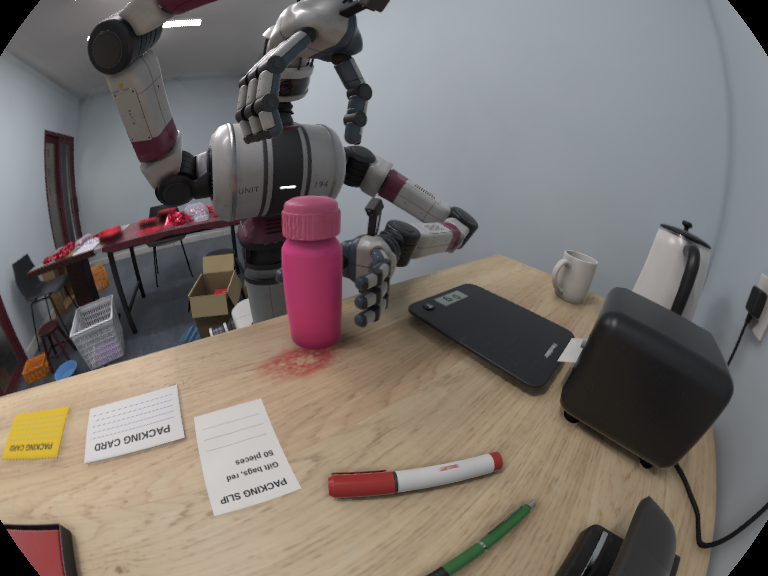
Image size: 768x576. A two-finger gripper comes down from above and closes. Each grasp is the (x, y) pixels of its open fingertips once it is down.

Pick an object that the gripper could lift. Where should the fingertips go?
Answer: [[413, 461], [424, 503]]

